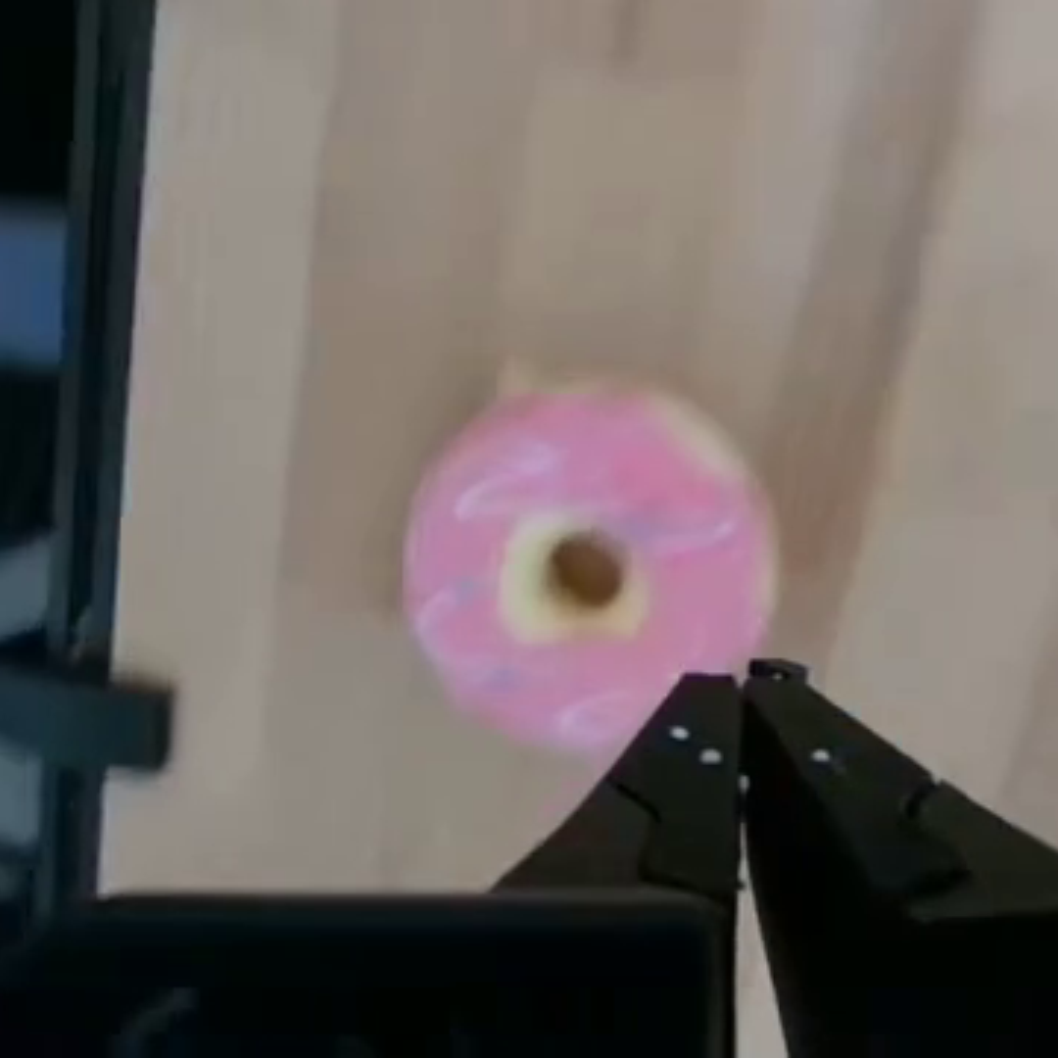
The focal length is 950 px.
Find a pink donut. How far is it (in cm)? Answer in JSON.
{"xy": [577, 574], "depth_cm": 21.8}
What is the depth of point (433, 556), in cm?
20.9
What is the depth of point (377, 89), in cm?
22.1
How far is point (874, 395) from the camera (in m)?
0.218
